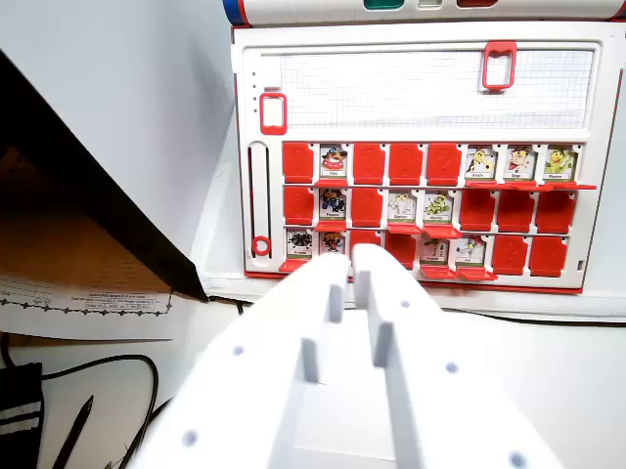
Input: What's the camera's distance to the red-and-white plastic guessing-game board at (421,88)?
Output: Looks like 279 mm.
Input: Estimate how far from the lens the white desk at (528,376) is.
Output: The camera is 290 mm from the white desk at (528,376).
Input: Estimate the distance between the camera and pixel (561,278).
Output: Pixel (561,278) sits about 303 mm away.
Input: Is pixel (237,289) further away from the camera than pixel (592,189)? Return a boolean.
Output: True
